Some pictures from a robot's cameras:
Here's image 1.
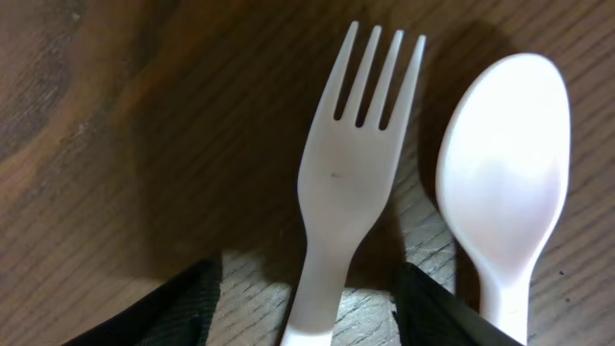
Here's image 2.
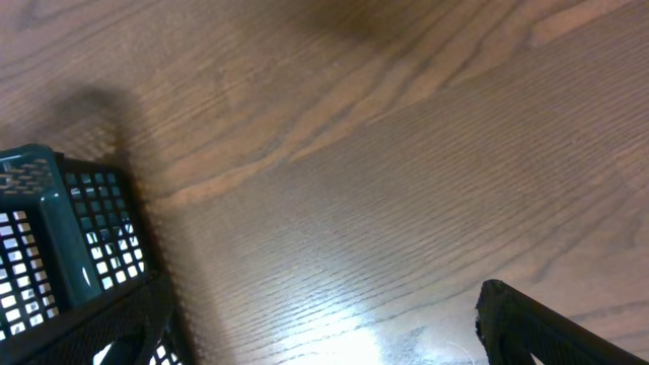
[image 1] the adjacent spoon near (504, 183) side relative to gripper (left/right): Right.
